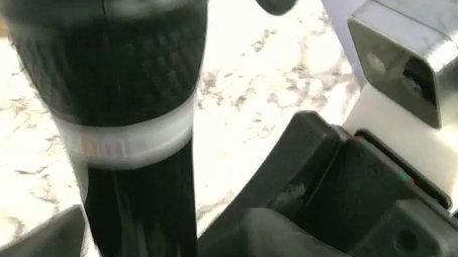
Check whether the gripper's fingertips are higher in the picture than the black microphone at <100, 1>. no
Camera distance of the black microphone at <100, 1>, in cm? 6.4
